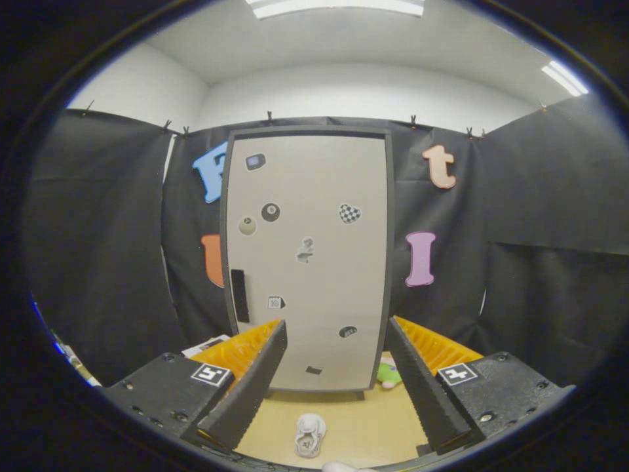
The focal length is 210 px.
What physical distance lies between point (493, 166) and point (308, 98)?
4.024 feet

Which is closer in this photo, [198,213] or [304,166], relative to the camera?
[304,166]

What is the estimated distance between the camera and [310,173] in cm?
40.0

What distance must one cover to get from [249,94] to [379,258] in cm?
148.4

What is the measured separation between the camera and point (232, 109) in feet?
3.57

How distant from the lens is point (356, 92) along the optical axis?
1.04m

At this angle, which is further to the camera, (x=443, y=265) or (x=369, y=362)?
(x=443, y=265)

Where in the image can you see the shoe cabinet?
(308, 262)

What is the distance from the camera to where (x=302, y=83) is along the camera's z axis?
107.1cm

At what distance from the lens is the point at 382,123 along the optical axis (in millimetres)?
1021

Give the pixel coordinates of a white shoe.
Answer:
(310,434)

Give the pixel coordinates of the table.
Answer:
[365, 426]

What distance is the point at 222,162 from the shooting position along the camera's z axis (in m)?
0.97

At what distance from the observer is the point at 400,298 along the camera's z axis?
1041 mm

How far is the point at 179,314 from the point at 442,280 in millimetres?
1546

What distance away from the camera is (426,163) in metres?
1.01

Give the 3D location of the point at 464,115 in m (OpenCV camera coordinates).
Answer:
(1.045, -1.015, 0.957)

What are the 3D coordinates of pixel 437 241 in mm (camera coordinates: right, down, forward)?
(671, 33, 1019)

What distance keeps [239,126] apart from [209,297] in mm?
1078
